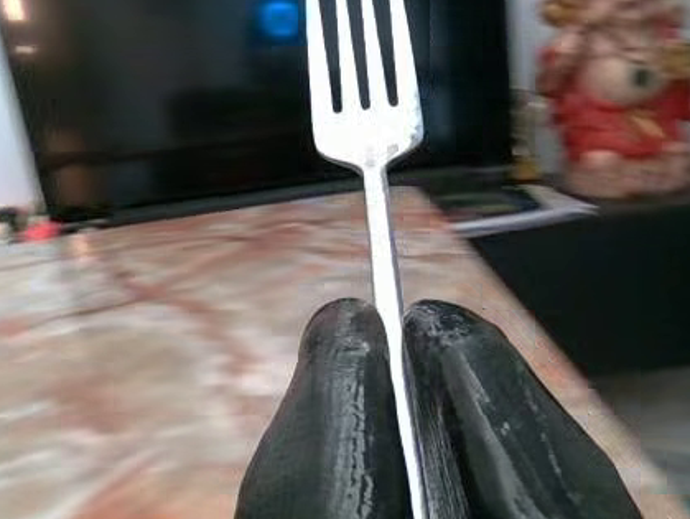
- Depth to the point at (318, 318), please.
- The depth is 0.094 m.
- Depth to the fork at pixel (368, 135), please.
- The depth is 0.132 m.
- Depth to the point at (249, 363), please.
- The depth is 0.440 m.
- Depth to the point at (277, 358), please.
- The depth is 0.439 m.
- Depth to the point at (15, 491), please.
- The depth is 0.329 m.
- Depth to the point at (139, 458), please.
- The depth is 0.344 m.
